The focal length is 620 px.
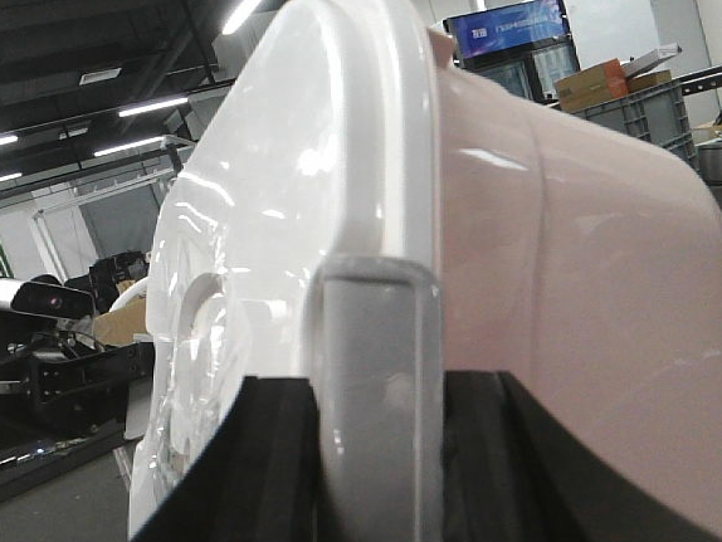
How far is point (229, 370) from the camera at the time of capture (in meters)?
0.174

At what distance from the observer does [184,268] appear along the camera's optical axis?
229mm

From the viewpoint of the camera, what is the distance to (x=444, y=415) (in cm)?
9.7

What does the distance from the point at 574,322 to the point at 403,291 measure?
0.279ft

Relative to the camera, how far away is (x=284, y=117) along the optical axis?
0.160 m

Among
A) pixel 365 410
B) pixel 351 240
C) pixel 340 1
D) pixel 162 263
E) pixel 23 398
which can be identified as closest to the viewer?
pixel 365 410

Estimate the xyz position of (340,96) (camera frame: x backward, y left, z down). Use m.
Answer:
(-0.129, 0.004, -0.037)

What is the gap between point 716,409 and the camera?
0.200 m

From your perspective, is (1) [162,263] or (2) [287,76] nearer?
(2) [287,76]

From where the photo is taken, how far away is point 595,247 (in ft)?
0.564

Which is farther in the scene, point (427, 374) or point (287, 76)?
point (287, 76)

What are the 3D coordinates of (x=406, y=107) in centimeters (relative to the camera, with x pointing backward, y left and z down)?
(-12.4, -0.9, -3.3)

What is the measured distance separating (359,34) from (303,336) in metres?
0.068

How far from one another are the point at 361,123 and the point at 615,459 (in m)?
0.122

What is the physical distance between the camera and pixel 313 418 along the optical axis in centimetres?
9.7

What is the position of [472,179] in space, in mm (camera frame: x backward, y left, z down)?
(-148, -27, -22)

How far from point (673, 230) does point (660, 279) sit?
0.053 feet

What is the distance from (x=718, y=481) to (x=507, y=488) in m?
0.165

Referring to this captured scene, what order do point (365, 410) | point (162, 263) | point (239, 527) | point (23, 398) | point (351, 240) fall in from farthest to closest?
1. point (23, 398)
2. point (162, 263)
3. point (351, 240)
4. point (365, 410)
5. point (239, 527)

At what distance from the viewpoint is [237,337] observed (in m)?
0.165

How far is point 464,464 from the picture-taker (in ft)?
0.276

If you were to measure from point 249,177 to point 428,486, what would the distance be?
0.111m

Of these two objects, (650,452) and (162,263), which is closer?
(650,452)
